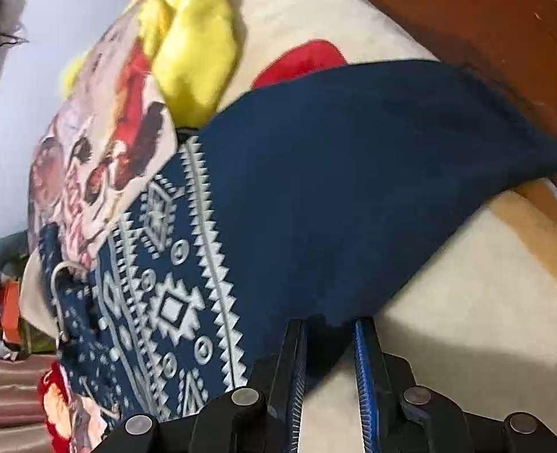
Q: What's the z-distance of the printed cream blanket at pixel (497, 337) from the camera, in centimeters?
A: 9.1 centimeters or so.
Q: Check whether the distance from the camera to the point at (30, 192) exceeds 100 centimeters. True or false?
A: false
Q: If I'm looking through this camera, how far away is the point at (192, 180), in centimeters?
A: It's 17.8 centimeters away.
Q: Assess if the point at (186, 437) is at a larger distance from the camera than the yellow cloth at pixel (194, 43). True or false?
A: false
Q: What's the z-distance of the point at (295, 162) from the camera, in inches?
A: Estimated at 5.8 inches.
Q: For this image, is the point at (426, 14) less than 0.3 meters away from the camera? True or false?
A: false
